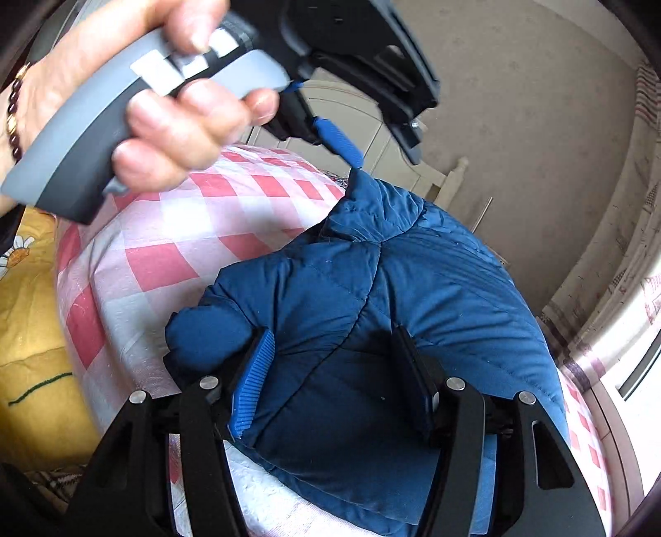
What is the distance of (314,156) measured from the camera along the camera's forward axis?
1.435m

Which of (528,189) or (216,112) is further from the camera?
(528,189)

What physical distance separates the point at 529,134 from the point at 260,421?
1497mm

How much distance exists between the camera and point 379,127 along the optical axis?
1.208 metres

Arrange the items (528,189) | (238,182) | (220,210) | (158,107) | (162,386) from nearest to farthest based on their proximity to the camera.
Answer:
(158,107), (162,386), (220,210), (238,182), (528,189)

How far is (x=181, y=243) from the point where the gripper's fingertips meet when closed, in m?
0.178

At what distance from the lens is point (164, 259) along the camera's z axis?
0.184m

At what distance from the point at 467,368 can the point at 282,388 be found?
8.5 centimetres

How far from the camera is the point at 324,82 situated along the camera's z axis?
1.284m

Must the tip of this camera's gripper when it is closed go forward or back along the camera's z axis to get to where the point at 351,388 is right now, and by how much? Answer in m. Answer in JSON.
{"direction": "back", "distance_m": 0.030}

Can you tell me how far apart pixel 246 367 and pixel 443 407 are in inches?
2.66

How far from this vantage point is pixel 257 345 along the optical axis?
3.68 inches

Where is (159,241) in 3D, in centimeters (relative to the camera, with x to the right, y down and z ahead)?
(-16.1, -3.1, 19.6)

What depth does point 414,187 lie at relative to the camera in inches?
47.13

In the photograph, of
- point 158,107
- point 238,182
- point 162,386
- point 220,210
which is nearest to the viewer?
point 158,107

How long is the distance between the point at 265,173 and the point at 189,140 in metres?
0.361

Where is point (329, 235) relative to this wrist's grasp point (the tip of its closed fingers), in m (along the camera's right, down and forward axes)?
(-0.003, -0.063, 0.044)

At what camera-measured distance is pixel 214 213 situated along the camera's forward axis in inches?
10.71

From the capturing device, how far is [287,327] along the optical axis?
116 millimetres

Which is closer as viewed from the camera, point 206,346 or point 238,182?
point 206,346

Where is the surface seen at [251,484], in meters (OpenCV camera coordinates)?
(-0.039, 0.101, 0.087)

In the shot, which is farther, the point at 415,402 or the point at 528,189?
the point at 528,189

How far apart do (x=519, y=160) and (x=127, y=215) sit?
4.746ft

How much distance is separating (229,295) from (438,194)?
4.036 feet

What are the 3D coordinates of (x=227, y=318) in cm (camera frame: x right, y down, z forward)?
(-4.7, 2.0, 10.5)

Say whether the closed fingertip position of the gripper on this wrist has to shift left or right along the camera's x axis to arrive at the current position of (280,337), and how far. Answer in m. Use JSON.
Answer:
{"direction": "left", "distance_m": 0.025}

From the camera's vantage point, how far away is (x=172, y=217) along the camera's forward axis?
0.223 metres
